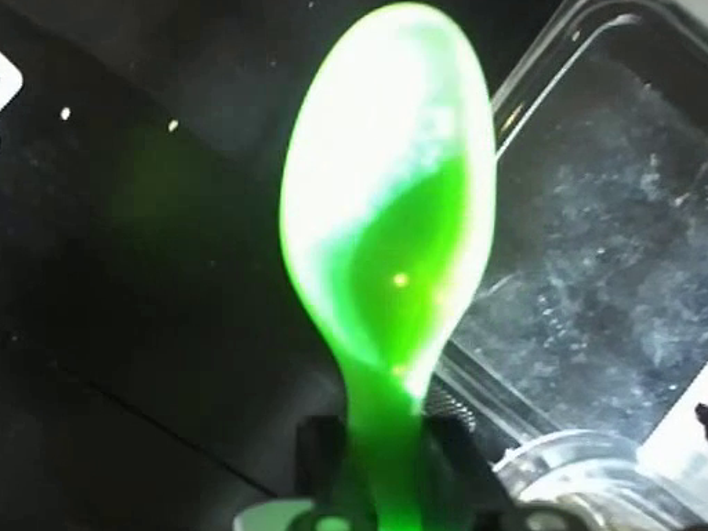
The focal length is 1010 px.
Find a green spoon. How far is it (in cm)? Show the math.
Pixel: (387, 189)
Opposite edges: (293, 283), (469, 301)
Size in pixels = sqrt((469 - 293)^2 + (301 - 283)^2) = 177 px
Actual size ≈ 2.7 cm
Depth = focal length * actual size / size in pixels = 1010 * 2.7 / 177 = 15.4 cm
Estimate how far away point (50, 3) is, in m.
0.252
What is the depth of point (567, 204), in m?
0.285
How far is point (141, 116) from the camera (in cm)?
26.1
